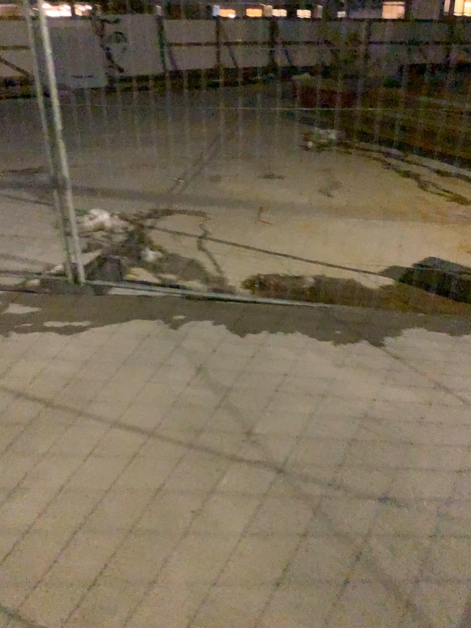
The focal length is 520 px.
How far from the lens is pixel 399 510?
178 cm

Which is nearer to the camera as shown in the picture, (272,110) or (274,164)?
(272,110)

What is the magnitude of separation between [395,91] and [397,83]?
4cm

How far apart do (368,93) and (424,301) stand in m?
1.56

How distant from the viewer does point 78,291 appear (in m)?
3.73

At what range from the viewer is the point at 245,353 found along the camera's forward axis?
2779 mm

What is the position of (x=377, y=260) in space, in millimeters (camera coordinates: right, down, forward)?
(1207, -397, 4391)

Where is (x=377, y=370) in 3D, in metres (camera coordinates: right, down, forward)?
(0.71, 0.31, 2.58)

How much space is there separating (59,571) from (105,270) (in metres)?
2.71

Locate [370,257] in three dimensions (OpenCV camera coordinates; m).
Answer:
(1.16, -0.42, 4.43)

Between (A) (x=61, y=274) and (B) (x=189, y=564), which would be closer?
(B) (x=189, y=564)

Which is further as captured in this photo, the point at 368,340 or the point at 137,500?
the point at 368,340

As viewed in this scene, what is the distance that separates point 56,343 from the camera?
3.03 m

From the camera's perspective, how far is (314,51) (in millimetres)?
2703

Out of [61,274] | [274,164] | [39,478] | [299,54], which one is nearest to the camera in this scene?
[39,478]

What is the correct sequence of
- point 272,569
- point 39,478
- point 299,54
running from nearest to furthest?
1. point 272,569
2. point 39,478
3. point 299,54

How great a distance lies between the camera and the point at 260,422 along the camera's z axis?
2.25 metres

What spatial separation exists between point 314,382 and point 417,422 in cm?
51

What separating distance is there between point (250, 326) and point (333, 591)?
5.66ft

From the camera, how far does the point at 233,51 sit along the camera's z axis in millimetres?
2805

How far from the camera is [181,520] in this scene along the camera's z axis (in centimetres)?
178

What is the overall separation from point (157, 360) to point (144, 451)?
0.72 m

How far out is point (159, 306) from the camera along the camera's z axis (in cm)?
341
